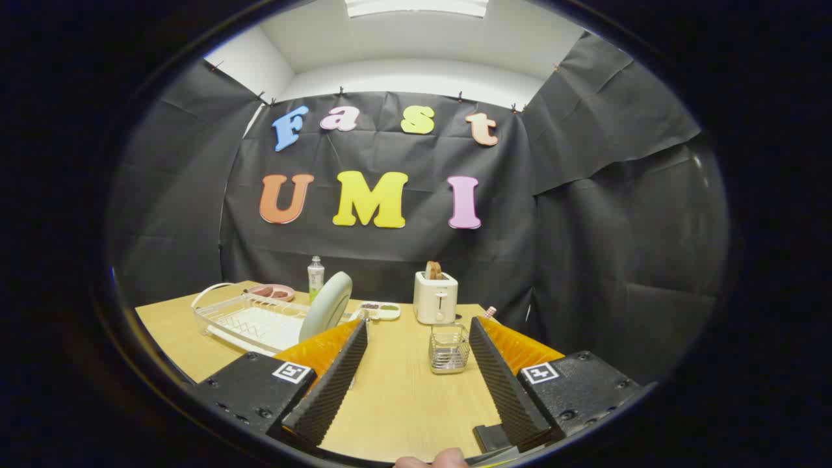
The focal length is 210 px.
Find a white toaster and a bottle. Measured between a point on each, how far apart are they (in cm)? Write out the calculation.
White toaster: at (434, 291), depth ≈ 62.2 cm
Bottle: at (316, 268), depth ≈ 66.2 cm
Difference in the image plane ≈ 41.4 cm
Depth difference = 66.2 - 62.2 = 4.0 cm
Straight-line distance = sqrt(difference in the image plane^2 + depth difference^2) = sqrt(41.4^2 + 4.0^2) = 41.6 cm
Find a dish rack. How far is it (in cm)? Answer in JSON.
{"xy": [273, 317], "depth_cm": 45.2}
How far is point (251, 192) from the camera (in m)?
0.832
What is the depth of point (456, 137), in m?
1.059
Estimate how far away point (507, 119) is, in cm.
108.8
